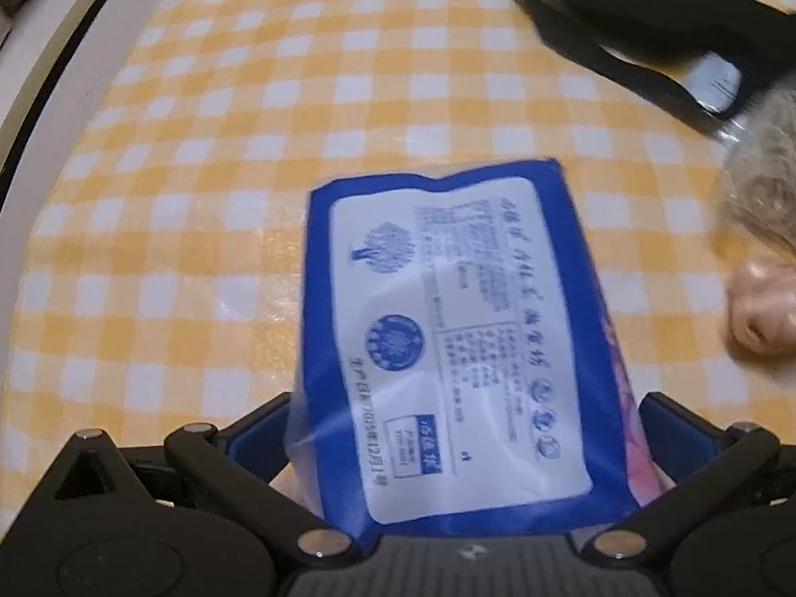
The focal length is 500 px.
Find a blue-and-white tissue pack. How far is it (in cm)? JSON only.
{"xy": [463, 398], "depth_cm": 12.2}
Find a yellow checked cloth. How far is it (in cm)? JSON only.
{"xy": [344, 31], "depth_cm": 26.3}
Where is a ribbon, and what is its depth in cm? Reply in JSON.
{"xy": [780, 304], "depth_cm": 16.9}
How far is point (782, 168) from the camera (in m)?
0.19
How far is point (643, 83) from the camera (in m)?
0.25
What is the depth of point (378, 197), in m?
0.15
